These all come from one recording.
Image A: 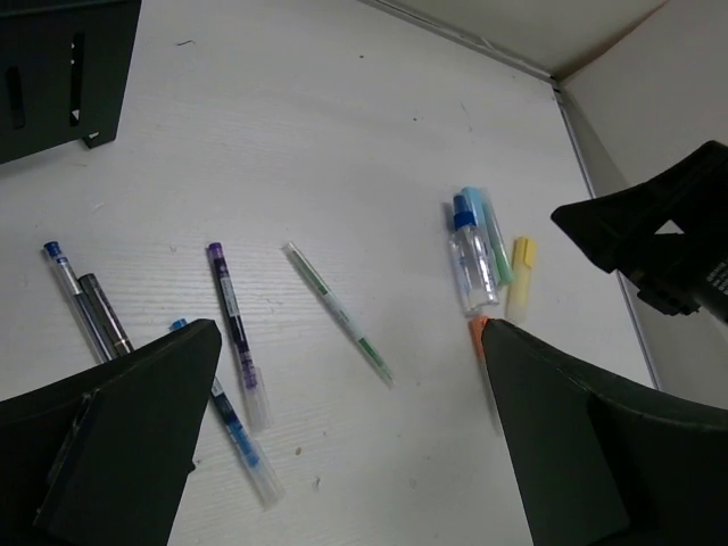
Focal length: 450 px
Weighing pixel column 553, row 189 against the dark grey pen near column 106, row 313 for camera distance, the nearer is the dark grey pen near column 106, row 313.
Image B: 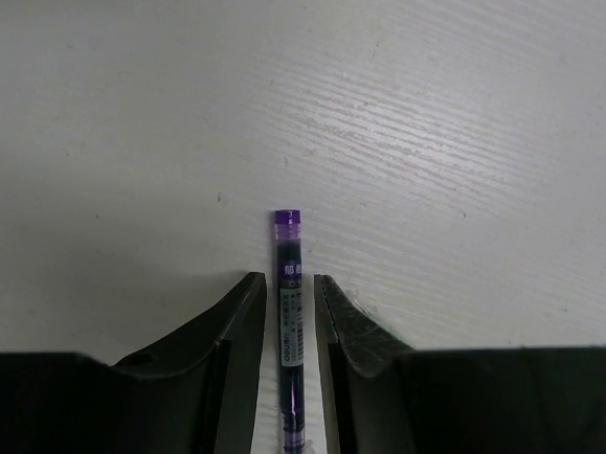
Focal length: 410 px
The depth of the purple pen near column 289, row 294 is 5.9 in.
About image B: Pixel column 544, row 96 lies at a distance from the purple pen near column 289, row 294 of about 5.1 in.
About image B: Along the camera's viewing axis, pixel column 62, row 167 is 5.6 in out.
